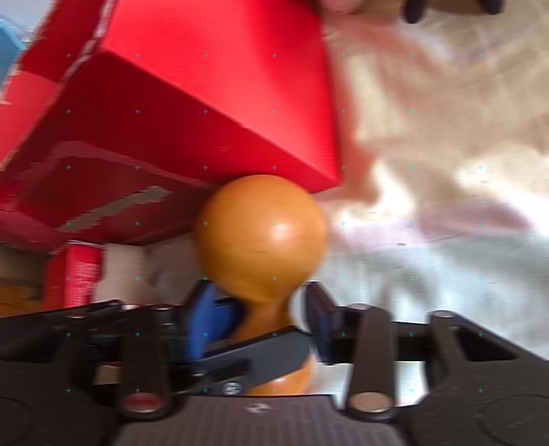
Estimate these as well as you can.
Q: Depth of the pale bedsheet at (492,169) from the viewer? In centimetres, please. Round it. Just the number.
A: 14
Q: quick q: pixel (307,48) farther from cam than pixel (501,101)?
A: yes
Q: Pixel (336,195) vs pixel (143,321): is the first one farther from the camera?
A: yes
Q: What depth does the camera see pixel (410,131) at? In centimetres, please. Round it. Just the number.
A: 17
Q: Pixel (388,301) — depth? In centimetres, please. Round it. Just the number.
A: 16
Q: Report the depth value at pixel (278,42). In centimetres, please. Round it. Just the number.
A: 18
